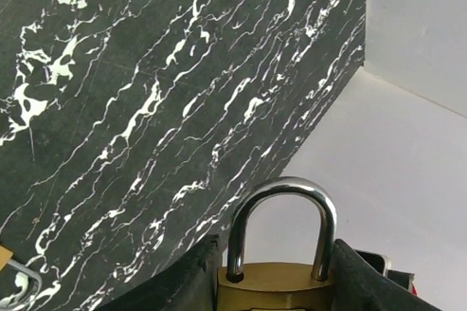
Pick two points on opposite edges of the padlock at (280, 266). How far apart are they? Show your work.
Physical size ≈ 3.2 cm
Opposite edges: (228, 265), (328, 268)
Size in pixels = √((328 − 228)² + (268 − 265)²) = 100 px
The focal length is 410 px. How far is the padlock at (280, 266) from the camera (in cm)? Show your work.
Depth = focal length × physical size / size in pixels = 410 × 3.2 / 100 = 13.1 cm
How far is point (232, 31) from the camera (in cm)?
44.0
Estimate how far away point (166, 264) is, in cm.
59.6
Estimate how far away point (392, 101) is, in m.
0.83
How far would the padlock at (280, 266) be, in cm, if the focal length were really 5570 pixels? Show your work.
Depth = focal length × physical size / size in pixels = 5570 × 3.2 / 100 = 178.2 cm
